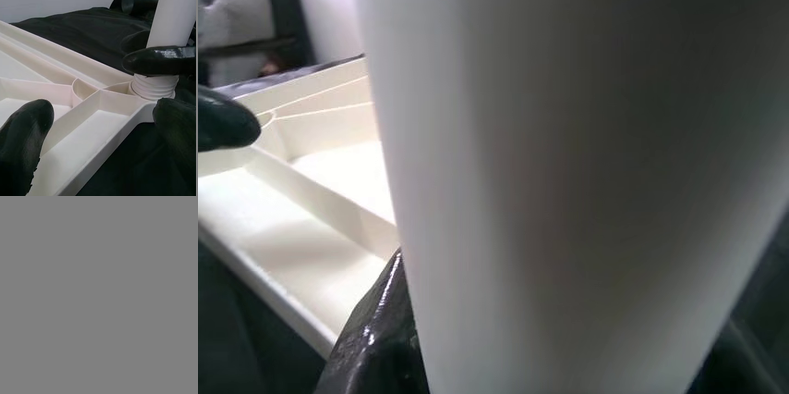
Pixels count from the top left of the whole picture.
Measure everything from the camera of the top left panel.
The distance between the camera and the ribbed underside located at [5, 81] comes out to 17.2 cm.
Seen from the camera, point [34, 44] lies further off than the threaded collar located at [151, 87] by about 13.5 cm.
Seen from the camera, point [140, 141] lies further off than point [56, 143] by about 2.6 cm.
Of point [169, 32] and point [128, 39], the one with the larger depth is point [128, 39].
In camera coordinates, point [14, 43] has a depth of 30.6 cm.
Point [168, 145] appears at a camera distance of 8.6 cm.
